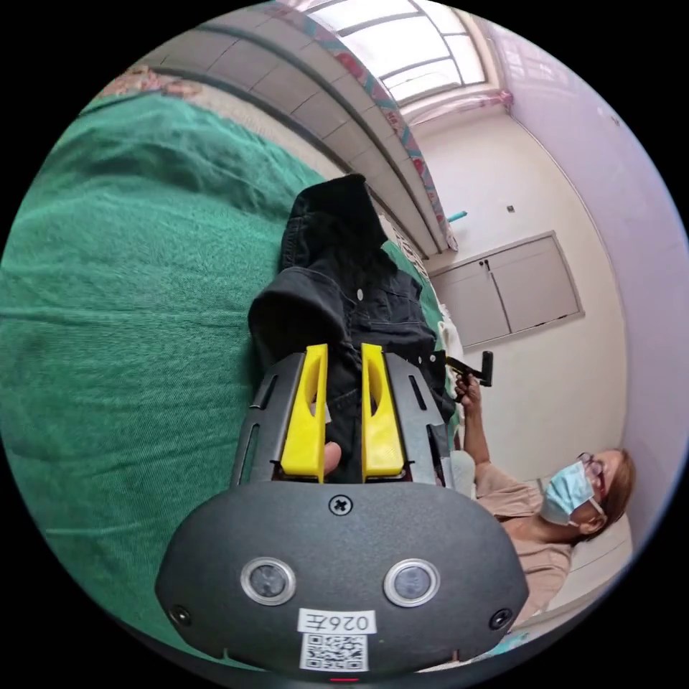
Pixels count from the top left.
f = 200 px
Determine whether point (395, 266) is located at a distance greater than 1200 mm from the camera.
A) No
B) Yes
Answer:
A) No
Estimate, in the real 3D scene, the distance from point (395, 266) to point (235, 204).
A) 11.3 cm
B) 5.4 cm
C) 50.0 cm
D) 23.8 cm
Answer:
C) 50.0 cm
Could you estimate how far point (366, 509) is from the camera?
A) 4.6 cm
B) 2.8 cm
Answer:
A) 4.6 cm
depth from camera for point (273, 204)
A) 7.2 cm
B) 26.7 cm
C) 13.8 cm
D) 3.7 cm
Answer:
B) 26.7 cm
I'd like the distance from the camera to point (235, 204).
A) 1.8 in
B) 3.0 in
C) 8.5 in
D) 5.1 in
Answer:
C) 8.5 in
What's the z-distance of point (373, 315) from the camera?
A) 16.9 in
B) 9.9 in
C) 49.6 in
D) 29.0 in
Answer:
A) 16.9 in
